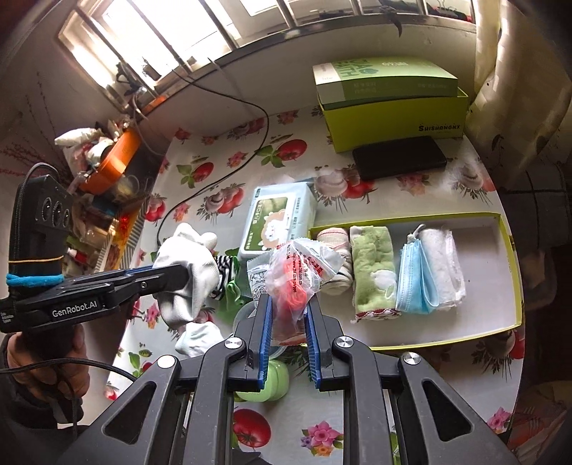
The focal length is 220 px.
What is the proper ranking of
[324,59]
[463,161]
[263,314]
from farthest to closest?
[324,59]
[463,161]
[263,314]

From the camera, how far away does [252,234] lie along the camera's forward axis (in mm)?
285

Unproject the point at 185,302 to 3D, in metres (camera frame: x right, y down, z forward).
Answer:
(-0.081, 0.048, 0.162)

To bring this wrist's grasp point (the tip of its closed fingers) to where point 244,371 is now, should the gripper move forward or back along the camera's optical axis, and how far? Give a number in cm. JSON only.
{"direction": "back", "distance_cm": 6.0}

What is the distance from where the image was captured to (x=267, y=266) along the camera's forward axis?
0.440 feet

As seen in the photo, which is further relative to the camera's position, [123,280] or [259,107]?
[259,107]

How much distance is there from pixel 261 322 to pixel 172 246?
124mm

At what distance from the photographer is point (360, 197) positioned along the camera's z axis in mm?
323

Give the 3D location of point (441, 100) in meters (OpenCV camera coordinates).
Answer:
(0.260, -0.238, 0.237)

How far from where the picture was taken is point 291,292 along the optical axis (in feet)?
0.368

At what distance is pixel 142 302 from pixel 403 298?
0.515m

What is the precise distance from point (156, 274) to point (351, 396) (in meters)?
0.152

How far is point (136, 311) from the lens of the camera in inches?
16.57

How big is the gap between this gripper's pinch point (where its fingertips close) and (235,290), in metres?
0.176

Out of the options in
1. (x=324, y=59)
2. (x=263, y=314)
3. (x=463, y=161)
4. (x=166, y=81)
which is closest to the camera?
(x=263, y=314)

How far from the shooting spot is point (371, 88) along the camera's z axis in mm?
253

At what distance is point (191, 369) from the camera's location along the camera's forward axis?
0.223 feet

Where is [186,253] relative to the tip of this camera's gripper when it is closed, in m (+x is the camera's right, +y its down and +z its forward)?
(-0.085, -0.028, 0.044)

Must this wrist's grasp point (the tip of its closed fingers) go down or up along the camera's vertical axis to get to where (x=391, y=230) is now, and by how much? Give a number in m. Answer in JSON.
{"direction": "up", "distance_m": 0.053}

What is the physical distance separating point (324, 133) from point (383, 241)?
0.292 metres

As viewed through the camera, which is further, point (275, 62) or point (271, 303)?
point (275, 62)

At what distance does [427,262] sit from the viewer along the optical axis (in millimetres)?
212

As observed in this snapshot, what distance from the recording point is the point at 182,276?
162 mm

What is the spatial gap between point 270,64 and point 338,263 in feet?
1.564

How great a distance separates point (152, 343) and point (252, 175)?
0.414 meters

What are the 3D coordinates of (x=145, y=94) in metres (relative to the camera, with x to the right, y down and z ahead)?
(-0.415, -0.442, 0.443)
